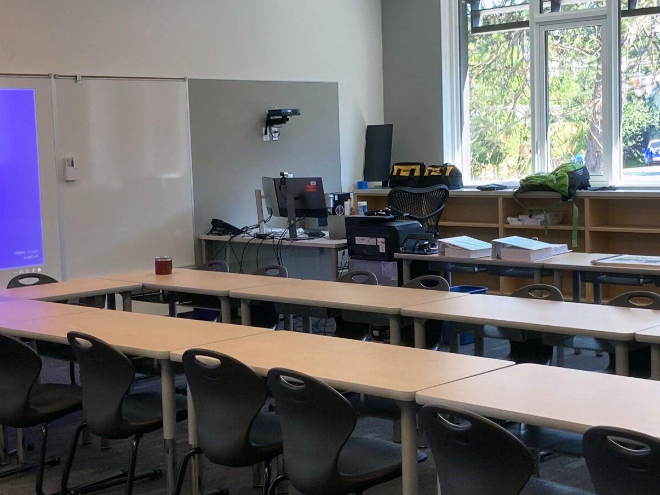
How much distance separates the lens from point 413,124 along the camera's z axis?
1065cm

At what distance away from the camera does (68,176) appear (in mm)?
8294

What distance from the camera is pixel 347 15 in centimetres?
1045

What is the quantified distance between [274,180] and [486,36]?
3.09 m

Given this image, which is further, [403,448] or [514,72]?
[514,72]

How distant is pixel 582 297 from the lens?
268 inches

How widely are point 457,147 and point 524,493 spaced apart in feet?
24.5

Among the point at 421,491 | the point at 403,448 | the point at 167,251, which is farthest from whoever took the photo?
the point at 167,251

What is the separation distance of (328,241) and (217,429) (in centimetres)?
445

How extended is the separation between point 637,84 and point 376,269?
3384 millimetres

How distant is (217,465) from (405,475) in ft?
5.26

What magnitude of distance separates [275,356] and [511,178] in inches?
257

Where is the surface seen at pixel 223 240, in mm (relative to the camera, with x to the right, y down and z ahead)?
(-952, -61, 9150)

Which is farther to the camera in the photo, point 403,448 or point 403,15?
point 403,15

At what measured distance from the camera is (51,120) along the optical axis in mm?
8172

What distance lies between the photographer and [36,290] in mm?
6459

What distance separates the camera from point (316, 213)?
27.3ft

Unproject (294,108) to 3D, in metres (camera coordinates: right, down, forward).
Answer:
(-0.34, -1.36, 9.93)

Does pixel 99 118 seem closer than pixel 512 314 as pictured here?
No

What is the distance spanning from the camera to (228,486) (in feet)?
15.7

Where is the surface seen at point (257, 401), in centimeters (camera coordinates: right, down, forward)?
(-27, 57, 379)

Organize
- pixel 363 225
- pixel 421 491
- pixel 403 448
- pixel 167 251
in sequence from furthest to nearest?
pixel 167 251 → pixel 363 225 → pixel 421 491 → pixel 403 448

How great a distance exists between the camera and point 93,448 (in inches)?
221
